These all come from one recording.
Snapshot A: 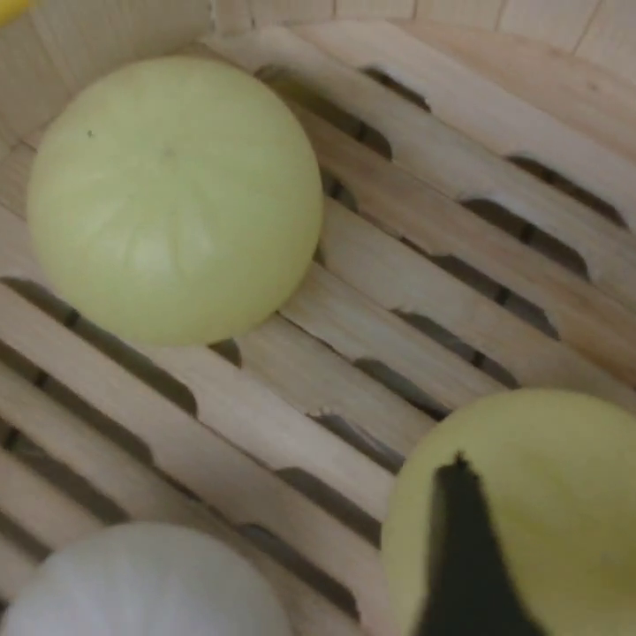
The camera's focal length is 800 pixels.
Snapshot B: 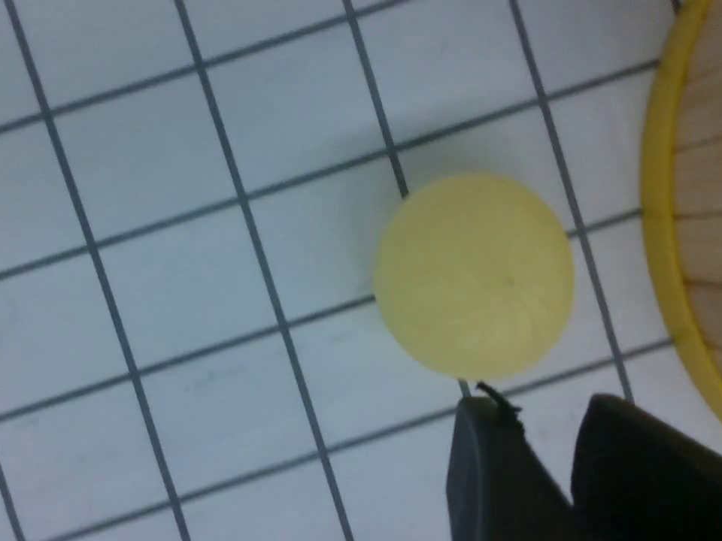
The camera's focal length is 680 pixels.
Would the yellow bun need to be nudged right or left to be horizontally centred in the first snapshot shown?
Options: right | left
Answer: right
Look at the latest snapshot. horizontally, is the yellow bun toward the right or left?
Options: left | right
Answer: right
